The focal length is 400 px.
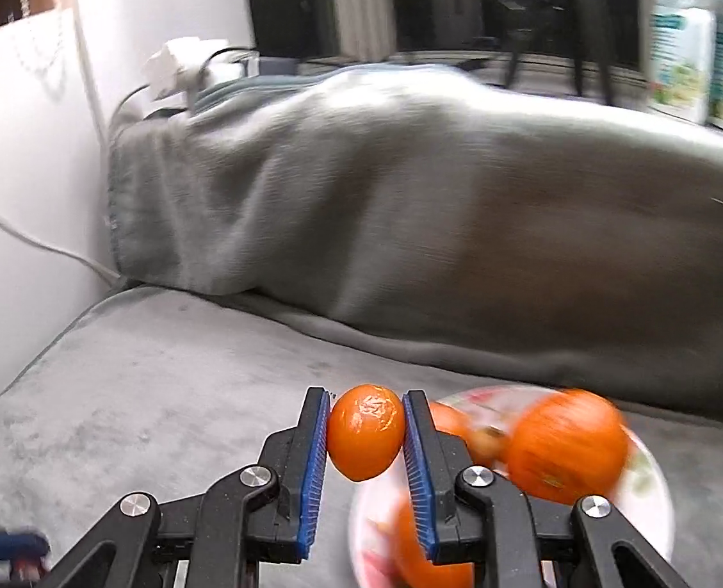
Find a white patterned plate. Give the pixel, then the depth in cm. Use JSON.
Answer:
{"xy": [656, 522], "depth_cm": 14.2}

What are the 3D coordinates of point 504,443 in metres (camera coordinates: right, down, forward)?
(0.077, 0.080, 0.192)

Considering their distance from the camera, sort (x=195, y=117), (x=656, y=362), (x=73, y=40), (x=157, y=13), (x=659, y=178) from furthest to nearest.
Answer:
(x=157, y=13)
(x=73, y=40)
(x=195, y=117)
(x=656, y=362)
(x=659, y=178)

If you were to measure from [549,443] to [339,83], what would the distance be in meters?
0.262

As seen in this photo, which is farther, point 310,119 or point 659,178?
point 310,119

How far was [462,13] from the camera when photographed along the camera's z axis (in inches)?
31.43

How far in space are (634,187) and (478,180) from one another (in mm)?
92

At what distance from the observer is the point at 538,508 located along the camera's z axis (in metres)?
0.071

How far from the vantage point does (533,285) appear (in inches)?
9.16

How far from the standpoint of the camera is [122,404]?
11.74 inches

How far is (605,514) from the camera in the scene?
0.198 ft

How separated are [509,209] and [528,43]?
153 millimetres

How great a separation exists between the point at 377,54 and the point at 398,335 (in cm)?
87.9

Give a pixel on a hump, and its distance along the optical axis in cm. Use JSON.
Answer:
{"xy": [487, 205], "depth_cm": 21.5}

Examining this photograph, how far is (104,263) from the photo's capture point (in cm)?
44.5

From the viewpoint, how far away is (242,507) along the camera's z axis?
0.067 meters

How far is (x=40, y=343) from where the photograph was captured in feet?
1.216

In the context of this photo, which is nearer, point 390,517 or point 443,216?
point 390,517

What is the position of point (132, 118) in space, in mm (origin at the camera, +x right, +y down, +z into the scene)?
(-300, -233, 419)
